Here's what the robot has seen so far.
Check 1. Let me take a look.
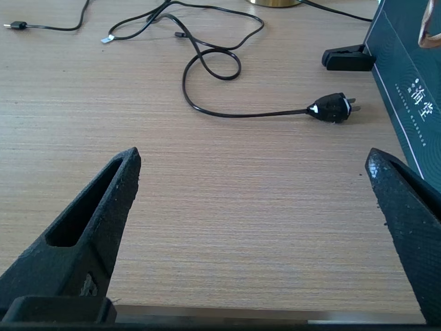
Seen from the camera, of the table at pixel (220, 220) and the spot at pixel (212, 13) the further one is the spot at pixel (212, 13).
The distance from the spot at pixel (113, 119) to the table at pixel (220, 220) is 17.2 centimetres.
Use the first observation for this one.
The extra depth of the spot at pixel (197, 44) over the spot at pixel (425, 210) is 33.9 centimetres.
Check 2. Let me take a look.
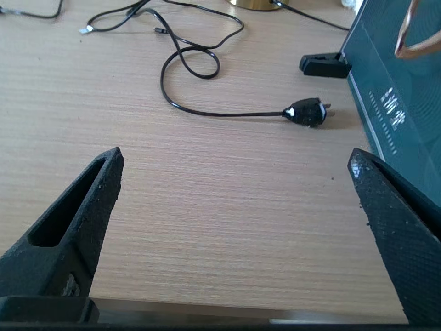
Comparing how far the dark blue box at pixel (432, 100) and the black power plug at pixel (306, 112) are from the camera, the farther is the black power plug.
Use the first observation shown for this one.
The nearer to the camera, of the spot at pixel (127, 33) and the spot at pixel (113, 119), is the spot at pixel (113, 119).
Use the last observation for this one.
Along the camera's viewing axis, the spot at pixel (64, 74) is 35.4 centimetres out.
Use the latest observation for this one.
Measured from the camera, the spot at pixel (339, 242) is 27.3 centimetres away.
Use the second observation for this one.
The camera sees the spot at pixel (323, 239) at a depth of 27.2 centimetres.
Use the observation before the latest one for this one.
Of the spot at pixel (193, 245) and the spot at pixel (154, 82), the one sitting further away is the spot at pixel (154, 82).
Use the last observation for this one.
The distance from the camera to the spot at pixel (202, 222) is 26.7 centimetres.
